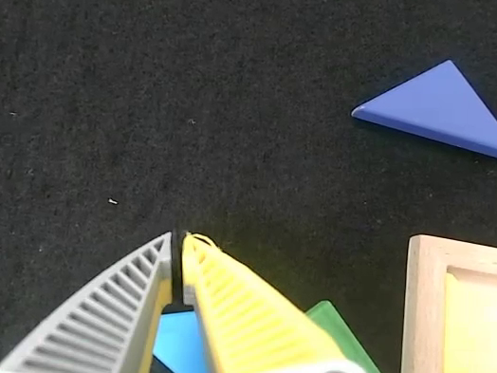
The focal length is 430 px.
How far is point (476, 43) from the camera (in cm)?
19.0
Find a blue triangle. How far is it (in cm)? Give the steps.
Position in the image: (443, 110)
Edges: (431, 140), (453, 63)
Size in the image = √((453 − 431)² + (140 − 63)²) = 80 px
True size ≈ 3.2 cm
Depth = focal length × true size / size in the image = 430 × 3.2 / 80 = 17.2 cm
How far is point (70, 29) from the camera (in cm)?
18.5
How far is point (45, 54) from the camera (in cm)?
18.1
